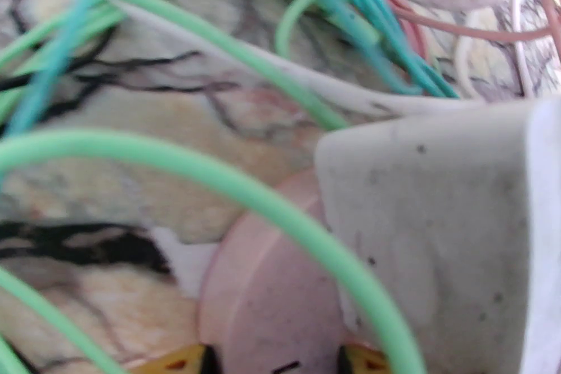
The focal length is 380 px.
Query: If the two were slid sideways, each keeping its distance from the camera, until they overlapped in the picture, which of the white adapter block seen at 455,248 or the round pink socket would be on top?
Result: The white adapter block.
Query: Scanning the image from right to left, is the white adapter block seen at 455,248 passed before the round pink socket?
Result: Yes.
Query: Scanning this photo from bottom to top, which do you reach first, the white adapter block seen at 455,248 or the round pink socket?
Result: The round pink socket.
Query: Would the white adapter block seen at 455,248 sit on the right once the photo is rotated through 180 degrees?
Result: No.
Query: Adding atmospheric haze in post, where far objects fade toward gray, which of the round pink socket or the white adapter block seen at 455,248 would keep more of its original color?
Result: The white adapter block.
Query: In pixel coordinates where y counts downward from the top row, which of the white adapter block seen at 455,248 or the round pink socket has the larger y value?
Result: The round pink socket.
